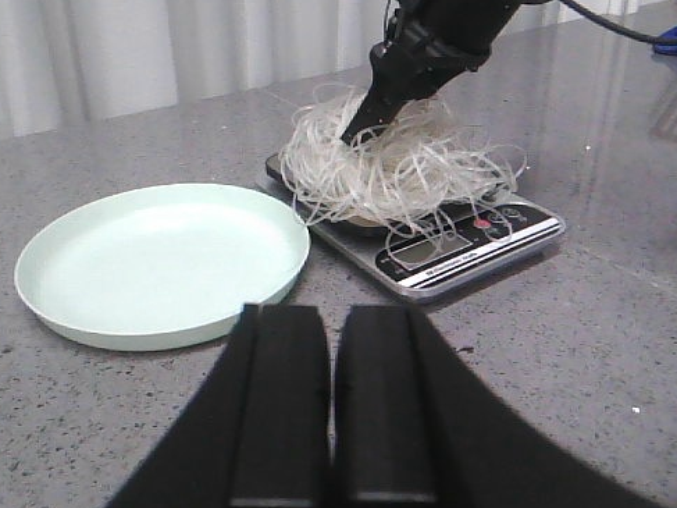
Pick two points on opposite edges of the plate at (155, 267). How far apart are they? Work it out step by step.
Physical size: about 17.8 cm
Edge pixels: (15, 285), (308, 249)
Apparent size = sqrt((308 - 15)^2 + (285 - 249)^2) = 295 px
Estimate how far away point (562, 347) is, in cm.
38.5
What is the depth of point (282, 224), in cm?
48.4
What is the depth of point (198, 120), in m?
0.72
